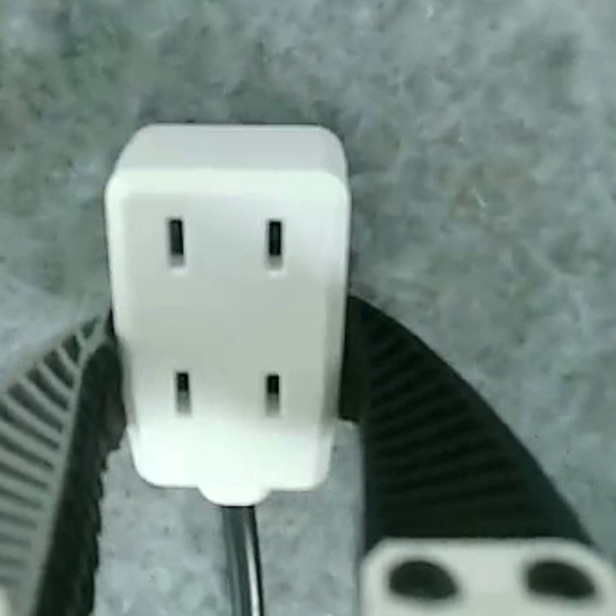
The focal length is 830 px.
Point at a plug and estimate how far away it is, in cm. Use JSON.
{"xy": [228, 215], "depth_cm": 10.1}
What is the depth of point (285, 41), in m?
0.116
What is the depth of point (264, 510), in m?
0.139
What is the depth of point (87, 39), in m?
0.118
